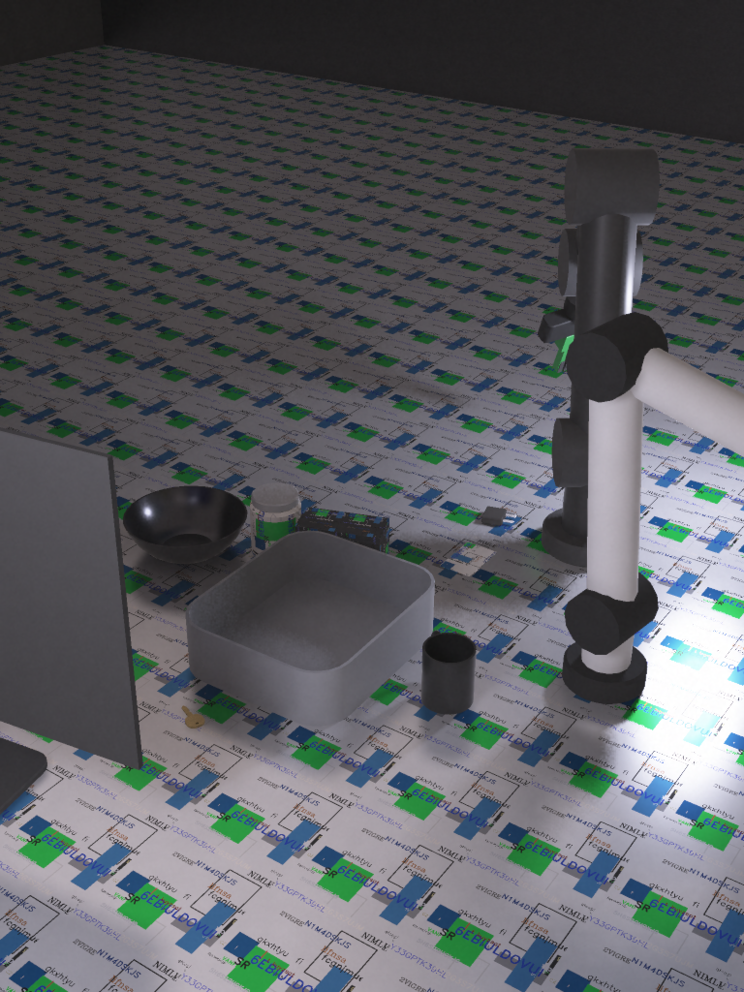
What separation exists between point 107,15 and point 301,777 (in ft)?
15.967

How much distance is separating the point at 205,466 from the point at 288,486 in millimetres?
326

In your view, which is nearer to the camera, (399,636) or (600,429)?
(600,429)

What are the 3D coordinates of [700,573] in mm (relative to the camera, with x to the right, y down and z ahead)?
(504, 119, 1997)

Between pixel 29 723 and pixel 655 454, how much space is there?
130.5 cm

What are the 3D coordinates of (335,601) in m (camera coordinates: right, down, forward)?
(-0.053, 0.155, 1.917)

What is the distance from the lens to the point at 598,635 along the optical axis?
167.5 centimetres

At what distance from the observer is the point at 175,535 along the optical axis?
2075 millimetres

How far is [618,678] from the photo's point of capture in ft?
5.600

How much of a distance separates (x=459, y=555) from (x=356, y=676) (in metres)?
0.417

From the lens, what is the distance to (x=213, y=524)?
2.085m

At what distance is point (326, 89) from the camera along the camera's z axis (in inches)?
196.31

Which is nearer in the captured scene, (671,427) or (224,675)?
(224,675)

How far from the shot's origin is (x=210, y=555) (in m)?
1.977

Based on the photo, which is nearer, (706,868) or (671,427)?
(706,868)

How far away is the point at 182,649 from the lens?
1813mm

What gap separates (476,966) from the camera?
1.338 m
